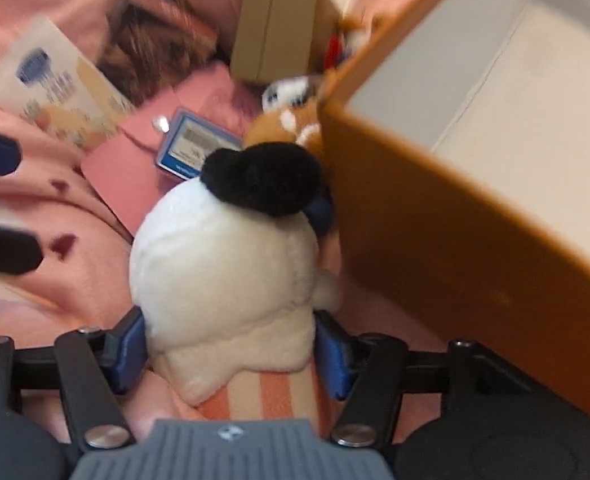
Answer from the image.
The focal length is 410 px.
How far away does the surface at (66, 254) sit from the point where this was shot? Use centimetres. 17.0 centimeters
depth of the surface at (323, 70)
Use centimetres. 21.9 centimeters
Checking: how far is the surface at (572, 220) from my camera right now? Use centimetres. 19.7 centimeters
